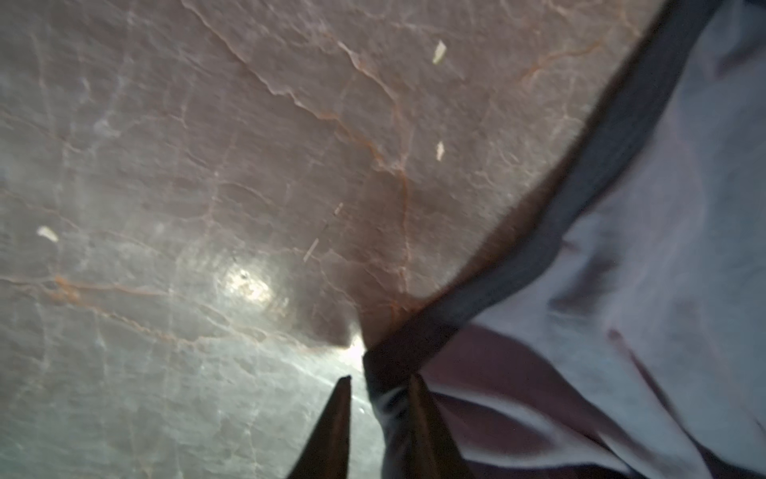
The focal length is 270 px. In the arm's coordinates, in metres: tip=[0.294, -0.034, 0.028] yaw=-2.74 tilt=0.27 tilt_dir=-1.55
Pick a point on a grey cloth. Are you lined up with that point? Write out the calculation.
Grey cloth: pixel (610, 370)
Going straight down, the gripper lands at: (377, 365)
Error right in the image ≈ 0.099 m
Error up in the image ≈ -0.007 m
Image right, in the arm's axes = (cos(yaw), sin(yaw)) = (cos(-2.74), sin(-2.74)) = (-0.920, -0.391)
Image up, in the arm's axes = (-sin(yaw), cos(yaw)) = (0.391, -0.920)
Move = error right × image right + error up × image up = 0.099 × (-0.920, -0.391) + (-0.007) × (0.391, -0.920) = (-0.094, -0.032) m
New position = tip + move = (0.294, -0.034) + (-0.094, -0.032) = (0.200, -0.066) m
Length of the move = √((-0.094)² + (-0.032)²) = 0.099 m
Lined up (within 0.02 m)? 0.099 ≥ 0.02, so no
